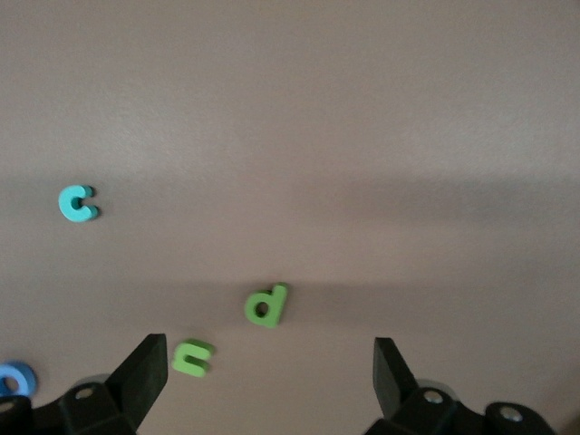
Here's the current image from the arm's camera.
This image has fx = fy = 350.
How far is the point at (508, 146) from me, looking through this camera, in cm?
23.1 centimeters.
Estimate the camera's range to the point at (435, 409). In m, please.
0.099 meters.
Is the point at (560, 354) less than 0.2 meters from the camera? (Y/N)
N.
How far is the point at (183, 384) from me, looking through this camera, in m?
0.267 meters.
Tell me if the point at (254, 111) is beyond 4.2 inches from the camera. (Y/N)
Y.
